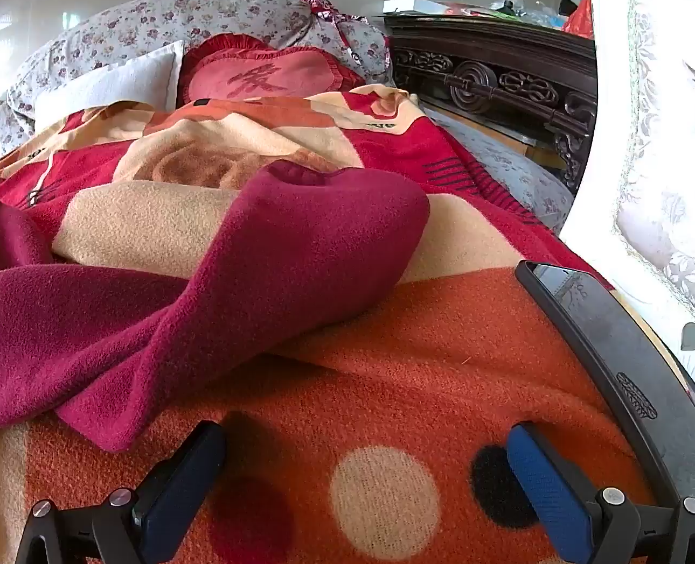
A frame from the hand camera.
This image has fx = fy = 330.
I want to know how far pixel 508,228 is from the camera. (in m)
0.202 m.
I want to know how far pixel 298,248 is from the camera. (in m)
0.108 m.
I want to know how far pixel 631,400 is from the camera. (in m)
0.090 m.
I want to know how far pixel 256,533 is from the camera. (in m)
0.072 m.
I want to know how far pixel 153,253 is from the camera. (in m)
0.137 m.
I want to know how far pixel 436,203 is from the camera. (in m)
0.210 m.
